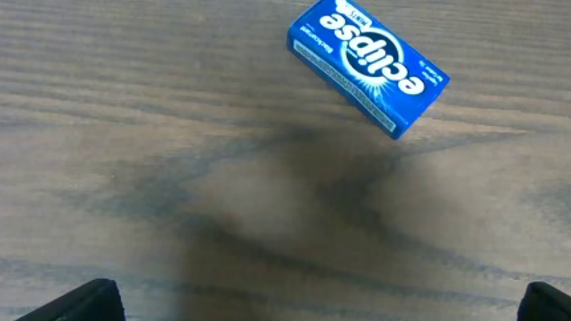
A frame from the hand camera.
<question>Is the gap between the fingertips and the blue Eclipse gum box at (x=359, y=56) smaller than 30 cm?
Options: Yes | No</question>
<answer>Yes</answer>
